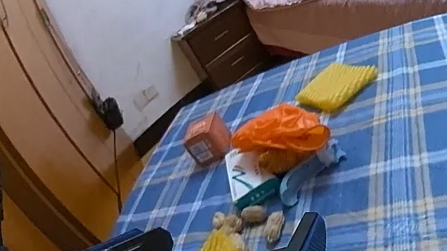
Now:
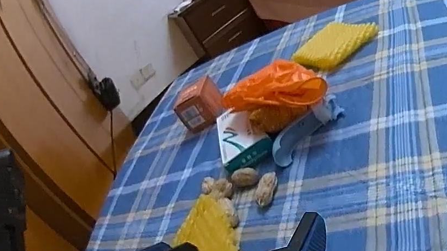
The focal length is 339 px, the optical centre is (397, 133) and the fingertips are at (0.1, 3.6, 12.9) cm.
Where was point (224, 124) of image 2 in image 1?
[233, 161]
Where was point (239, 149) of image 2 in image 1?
[248, 188]
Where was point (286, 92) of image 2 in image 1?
[291, 136]
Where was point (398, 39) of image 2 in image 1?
[396, 83]
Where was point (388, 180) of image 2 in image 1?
[386, 222]
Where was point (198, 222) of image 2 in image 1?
out of view
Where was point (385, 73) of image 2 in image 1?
[384, 118]
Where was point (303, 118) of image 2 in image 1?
[308, 161]
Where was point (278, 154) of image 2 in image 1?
[285, 194]
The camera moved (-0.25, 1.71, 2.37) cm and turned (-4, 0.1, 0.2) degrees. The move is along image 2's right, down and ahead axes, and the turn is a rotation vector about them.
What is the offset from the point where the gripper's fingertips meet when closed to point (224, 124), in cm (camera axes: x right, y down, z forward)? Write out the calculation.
Same point in image 1: (233, 161)
Lens distortion: too large to triangulate
Estimated depth ≈ 30.9 cm
Right of the camera ≈ -17.4 cm
Down from the camera ≈ -0.9 cm
From the fingertips = (right, down, depth) − fingertips = (-17.4, -0.9, 30.9) − (0.1, 3.6, 12.9) = (-17.5, -4.5, 18.0) cm
Would the fingertips close on that exact spot? no
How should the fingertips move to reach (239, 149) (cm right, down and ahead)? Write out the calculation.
Same point in image 1: (248, 188)
Lens distortion: too large to triangulate
Estimated depth ≈ 26.9 cm
Right of the camera ≈ -13.7 cm
Down from the camera ≈ 1.4 cm
From the fingertips = (right, down, depth) − fingertips = (-13.7, 1.4, 26.9) − (0.1, 3.6, 12.9) = (-13.8, -2.2, 14.0) cm
Would the fingertips close on that exact spot? no
